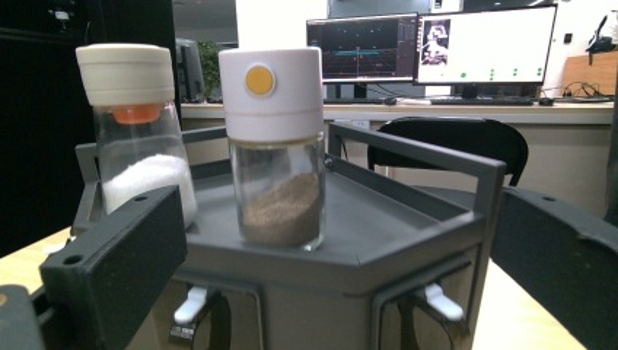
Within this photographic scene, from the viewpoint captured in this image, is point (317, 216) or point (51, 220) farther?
point (51, 220)

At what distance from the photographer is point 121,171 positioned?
0.708 ft

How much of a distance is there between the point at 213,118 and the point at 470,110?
1259mm

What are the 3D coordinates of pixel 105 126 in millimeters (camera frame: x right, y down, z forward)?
(-139, -34, 216)

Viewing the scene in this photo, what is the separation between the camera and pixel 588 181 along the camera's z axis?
4.437 feet

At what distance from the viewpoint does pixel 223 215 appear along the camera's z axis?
0.878 ft

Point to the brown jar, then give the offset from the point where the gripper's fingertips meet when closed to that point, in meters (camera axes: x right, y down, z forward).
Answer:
(277, 159), offset (-0.027, -0.015, 0.072)

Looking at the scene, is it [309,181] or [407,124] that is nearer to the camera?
[309,181]

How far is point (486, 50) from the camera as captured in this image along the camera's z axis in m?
1.53

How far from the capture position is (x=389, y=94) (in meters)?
1.85

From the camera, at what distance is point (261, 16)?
3.86 m

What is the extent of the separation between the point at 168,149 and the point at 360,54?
5.548ft

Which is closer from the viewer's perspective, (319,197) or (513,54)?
(319,197)

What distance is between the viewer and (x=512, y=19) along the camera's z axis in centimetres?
146.4

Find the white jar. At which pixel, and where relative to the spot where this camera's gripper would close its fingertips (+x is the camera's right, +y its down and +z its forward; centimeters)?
[137,146], offset (-12.7, -2.6, 10.6)

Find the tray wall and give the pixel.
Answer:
(321, 290)

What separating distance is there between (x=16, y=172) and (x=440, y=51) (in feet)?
6.38

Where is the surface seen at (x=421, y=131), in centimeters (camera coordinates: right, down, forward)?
(33.4, -12.7, 93.3)

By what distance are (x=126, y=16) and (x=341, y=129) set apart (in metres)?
1.47

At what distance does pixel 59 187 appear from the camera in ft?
4.49
